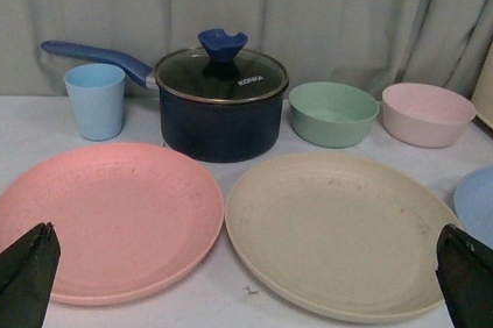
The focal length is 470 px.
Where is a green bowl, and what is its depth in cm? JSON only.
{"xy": [337, 126], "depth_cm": 58.6}
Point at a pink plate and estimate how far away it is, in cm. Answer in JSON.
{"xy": [134, 211], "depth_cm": 49.1}
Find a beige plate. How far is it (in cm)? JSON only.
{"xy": [337, 230], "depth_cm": 46.3}
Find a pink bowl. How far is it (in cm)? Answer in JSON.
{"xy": [411, 102], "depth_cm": 67.9}
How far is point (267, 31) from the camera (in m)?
0.64
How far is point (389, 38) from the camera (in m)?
0.66
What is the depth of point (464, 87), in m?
0.70
